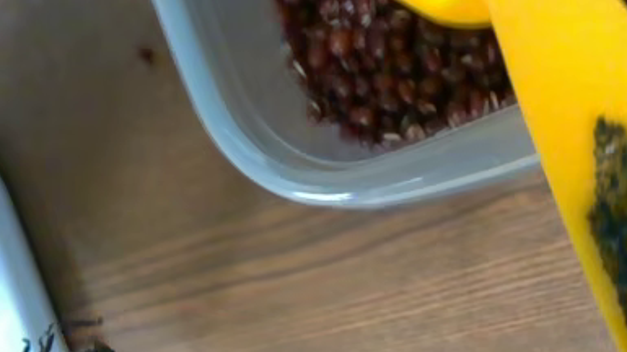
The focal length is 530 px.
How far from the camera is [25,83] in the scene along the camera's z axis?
0.294 m

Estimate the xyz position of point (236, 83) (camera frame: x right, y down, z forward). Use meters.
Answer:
(-0.019, -0.023, 0.139)

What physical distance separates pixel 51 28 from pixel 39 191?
3.33 inches

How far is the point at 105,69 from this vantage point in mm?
262

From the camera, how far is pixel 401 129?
14.0 centimetres

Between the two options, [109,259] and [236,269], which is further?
[109,259]

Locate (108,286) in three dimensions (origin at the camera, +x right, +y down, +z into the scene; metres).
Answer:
(-0.102, 0.056, 0.279)

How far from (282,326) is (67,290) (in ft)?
0.448

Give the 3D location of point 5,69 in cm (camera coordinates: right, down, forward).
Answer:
(-16.0, -5.6, 30.0)

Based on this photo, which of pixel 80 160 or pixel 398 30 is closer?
pixel 398 30

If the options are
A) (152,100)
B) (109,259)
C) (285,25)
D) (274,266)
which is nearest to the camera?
(285,25)

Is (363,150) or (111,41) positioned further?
(111,41)

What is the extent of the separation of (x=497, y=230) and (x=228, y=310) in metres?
0.126

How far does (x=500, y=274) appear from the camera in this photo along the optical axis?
0.573ft

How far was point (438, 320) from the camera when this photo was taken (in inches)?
7.41

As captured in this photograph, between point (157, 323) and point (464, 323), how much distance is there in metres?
0.153

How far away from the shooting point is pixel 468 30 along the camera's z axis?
13.5cm

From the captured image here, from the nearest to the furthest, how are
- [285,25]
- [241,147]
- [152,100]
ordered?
[241,147] < [285,25] < [152,100]

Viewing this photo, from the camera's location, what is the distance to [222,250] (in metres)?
0.237

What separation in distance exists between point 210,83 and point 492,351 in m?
0.130

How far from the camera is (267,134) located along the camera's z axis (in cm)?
13.7

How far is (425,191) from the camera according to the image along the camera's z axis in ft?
0.369

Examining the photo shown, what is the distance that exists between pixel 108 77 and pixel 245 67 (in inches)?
5.64
